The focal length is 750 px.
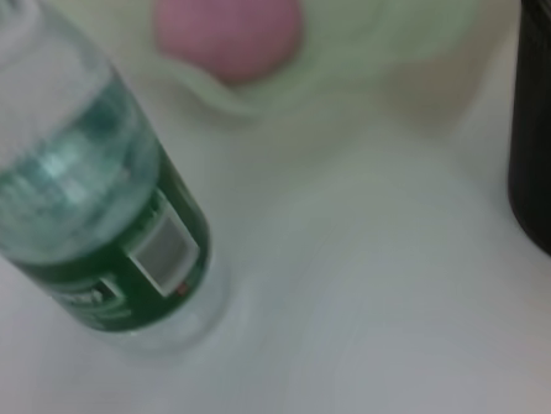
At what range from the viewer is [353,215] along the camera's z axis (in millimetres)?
294

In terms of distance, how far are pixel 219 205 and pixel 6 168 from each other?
0.131 metres

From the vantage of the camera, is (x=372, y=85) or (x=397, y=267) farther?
(x=372, y=85)

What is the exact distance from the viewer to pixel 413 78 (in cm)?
32.2

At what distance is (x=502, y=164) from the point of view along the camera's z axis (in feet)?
0.956

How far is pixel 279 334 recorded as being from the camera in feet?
0.901

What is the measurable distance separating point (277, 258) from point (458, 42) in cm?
12.8

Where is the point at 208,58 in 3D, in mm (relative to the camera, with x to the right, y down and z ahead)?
(-28, -62, 314)

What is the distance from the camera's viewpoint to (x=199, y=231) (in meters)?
0.254

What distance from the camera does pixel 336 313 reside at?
0.274 m

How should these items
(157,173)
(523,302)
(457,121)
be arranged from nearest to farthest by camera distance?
(157,173) < (523,302) < (457,121)

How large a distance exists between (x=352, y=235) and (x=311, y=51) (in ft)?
0.323

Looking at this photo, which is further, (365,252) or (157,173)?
(365,252)

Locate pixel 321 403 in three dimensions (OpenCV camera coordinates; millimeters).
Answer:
(16, 68, 258)

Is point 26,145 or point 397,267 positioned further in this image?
point 397,267

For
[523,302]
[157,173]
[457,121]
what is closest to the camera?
[157,173]

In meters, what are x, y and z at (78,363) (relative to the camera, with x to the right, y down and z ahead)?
(-0.074, 0.059, 0.287)

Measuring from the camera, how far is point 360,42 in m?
0.338

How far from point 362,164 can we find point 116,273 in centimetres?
12.1

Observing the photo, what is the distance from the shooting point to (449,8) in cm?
33.1

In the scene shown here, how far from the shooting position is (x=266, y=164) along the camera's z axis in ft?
1.036

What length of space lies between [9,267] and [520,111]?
0.696ft

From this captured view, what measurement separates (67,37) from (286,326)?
133 mm
